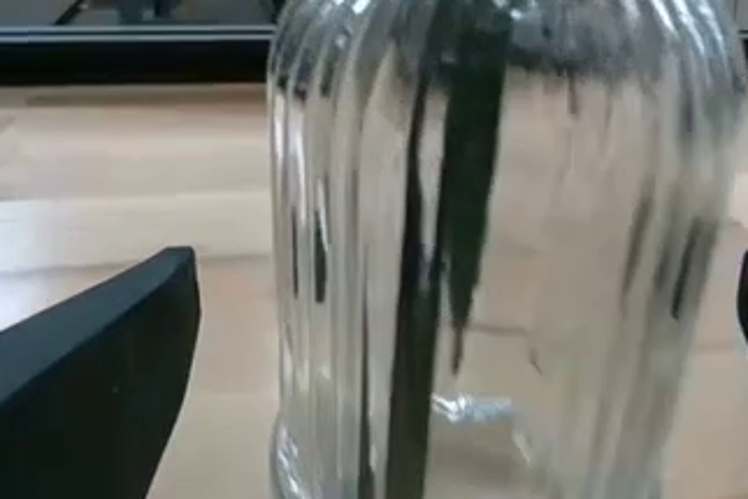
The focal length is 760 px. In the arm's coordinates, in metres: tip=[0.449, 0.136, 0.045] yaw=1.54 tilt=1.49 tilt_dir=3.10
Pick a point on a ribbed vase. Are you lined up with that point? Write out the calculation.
Ribbed vase: pixel (505, 165)
Where the gripper would land, going straight down: (475, 280)
Error right in the image ≈ -0.002 m
Error up in the image ≈ -0.018 m (measured parallel to the ground, though from here the point appears above the landing spot)
Image right, in the arm's axes = (cos(yaw), sin(yaw)) = (cos(1.54), sin(1.54)) = (0.031, 1.000)
Image up, in the arm's axes = (-sin(yaw), cos(yaw)) = (-1.000, 0.031)
Move = error right * image right + error up * image up = -0.002 * (0.031, 1.000) + (-0.018) * (-1.000, 0.031) = (0.018, -0.003) m
Goal = tip + move = (0.449, 0.136) + (0.018, -0.003) = (0.467, 0.133) m
Length of the move = sqrt(0.018^2 + (-0.003)^2) = 0.018 m
Lined up (within 0.02 m)? 0.018 < 0.02, so yes
